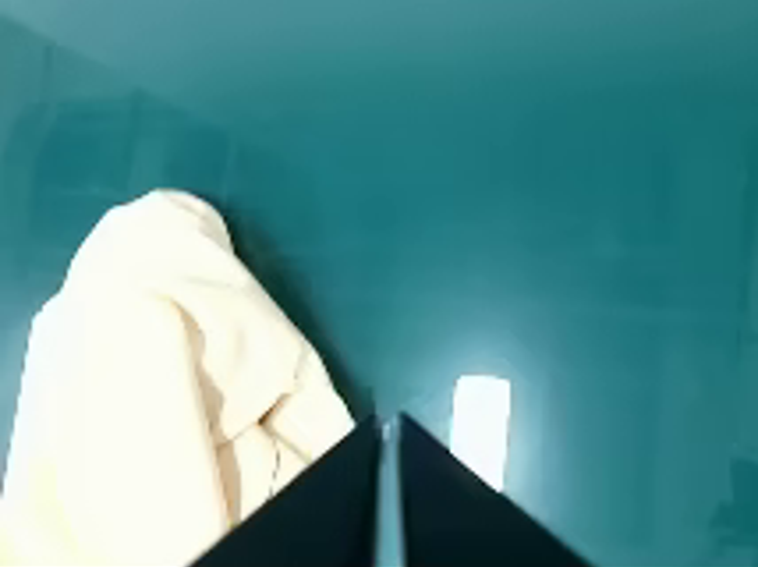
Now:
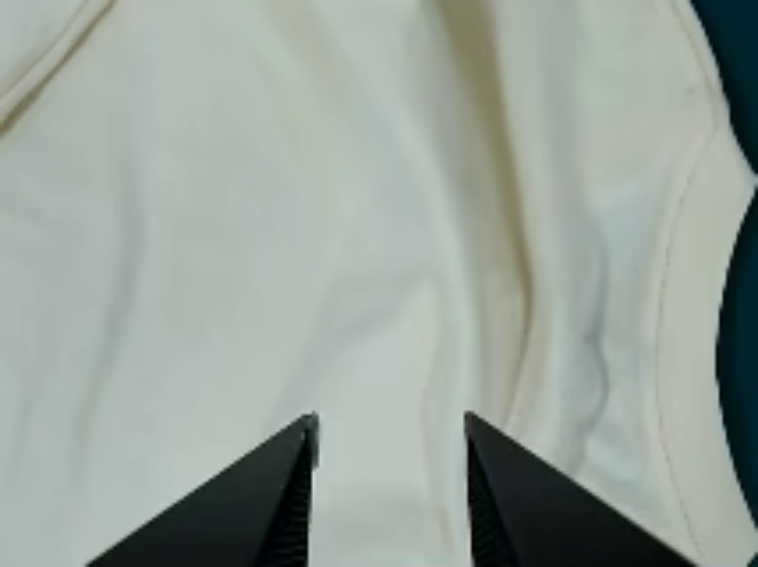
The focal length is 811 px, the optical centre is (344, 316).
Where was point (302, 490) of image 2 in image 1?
on the gripper
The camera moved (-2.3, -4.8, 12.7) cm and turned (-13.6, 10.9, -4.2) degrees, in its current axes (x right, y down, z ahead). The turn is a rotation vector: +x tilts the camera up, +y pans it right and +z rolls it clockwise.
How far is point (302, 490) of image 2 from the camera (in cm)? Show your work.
Match in image 1: it moves with the camera, so can't triangulate
Estimated depth ≈ 15.1 cm
